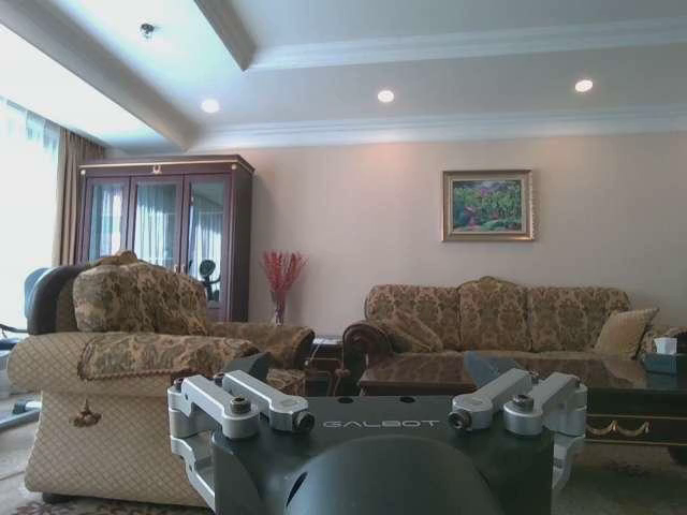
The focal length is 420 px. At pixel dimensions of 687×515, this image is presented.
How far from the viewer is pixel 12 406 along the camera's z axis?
298.4 cm

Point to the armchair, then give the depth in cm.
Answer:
(129, 365), 146.6 cm

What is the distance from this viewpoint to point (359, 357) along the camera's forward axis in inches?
113.70

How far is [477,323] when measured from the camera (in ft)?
10.88

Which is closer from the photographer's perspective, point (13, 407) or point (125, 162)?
point (13, 407)

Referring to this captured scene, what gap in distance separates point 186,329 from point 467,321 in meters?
2.18

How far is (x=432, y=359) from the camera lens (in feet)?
7.36

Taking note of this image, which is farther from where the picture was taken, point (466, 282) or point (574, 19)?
point (466, 282)

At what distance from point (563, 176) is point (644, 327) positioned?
1.48m

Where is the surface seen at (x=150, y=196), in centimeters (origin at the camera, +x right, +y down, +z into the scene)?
(-172.7, -58.9, 374.1)

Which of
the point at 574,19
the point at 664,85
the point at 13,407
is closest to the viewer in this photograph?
the point at 574,19

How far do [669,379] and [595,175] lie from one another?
2.41 metres

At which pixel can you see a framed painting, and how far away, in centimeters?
(487, 205), 369.6 centimeters

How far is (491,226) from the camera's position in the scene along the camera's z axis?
368.0 centimetres

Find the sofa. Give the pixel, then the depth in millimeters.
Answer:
(494, 317), 3311 millimeters

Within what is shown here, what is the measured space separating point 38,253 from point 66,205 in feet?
1.65

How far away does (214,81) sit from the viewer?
3252 millimetres

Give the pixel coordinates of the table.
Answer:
[423,373]

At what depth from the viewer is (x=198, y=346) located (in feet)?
4.84

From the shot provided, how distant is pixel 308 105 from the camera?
364.4cm

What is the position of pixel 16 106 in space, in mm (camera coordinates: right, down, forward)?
(-2660, -1268, 3394)
